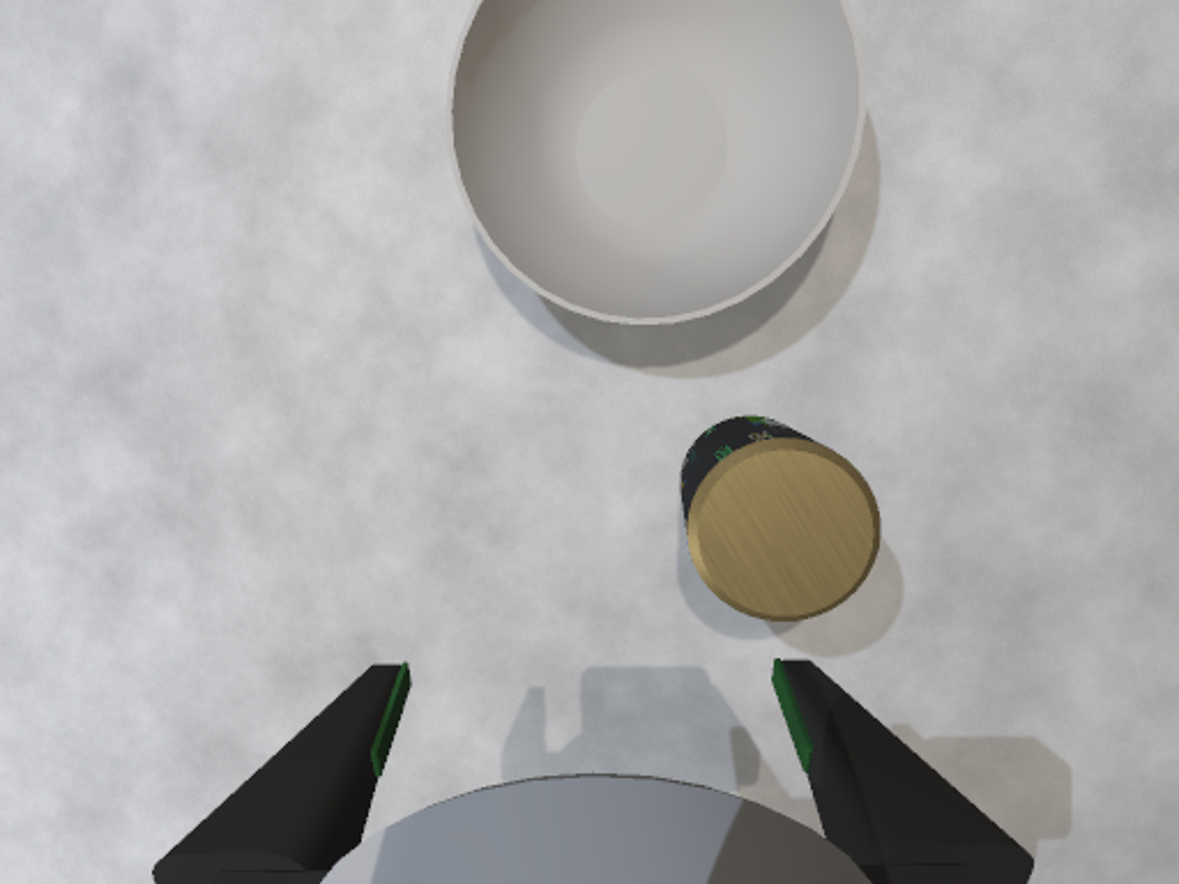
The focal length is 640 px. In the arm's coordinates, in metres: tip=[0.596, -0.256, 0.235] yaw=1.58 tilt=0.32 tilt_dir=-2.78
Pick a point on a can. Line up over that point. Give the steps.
Can: at (777, 519)
Going straight down, the gripper lands at: (637, 468)
Error right in the picture ~ 0.057 m
Error up in the picture ~ -0.001 m
Picture right, in the arm's axes = (cos(yaw), sin(yaw)) = (cos(1.58), sin(1.58)) = (-0.009, 1.000)
Picture up, in the arm's axes = (-sin(yaw), cos(yaw)) = (-1.000, -0.009)
Move = error right * picture right + error up * picture up = 0.057 * (-0.009, 1.000) + (-0.001) * (-1.000, -0.009) = (0.000, 0.057) m
New position = tip + move = (0.596, -0.256) + (0.000, 0.057) = (0.596, -0.199) m
Distance to move = sqrt(0.000**2 + 0.057**2) = 0.057 m
Lined up before the move (within 0.02 m)? 0.057 >= 0.02, so no
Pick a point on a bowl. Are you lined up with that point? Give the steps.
Bowl: at (655, 143)
Going straight down, the gripper lands at: (637, 468)
Error right in the picture ~ 0.009 m
Error up in the picture ~ 0.173 m
Picture right, in the arm's axes = (cos(yaw), sin(yaw)) = (cos(1.58), sin(1.58)) = (-0.009, 1.000)
Picture up, in the arm's axes = (-sin(yaw), cos(yaw)) = (-1.000, -0.009)
Move = error right * picture right + error up * picture up = 0.009 * (-0.009, 1.000) + 0.173 * (-1.000, -0.009) = (-0.173, 0.007) m
New position = tip + move = (0.596, -0.256) + (-0.173, 0.007) = (0.423, -0.249) m
Distance to move = sqrt((-0.173)**2 + 0.007**2) = 0.173 m
Lined up (within 0.02 m)? 0.173 >= 0.02, so no
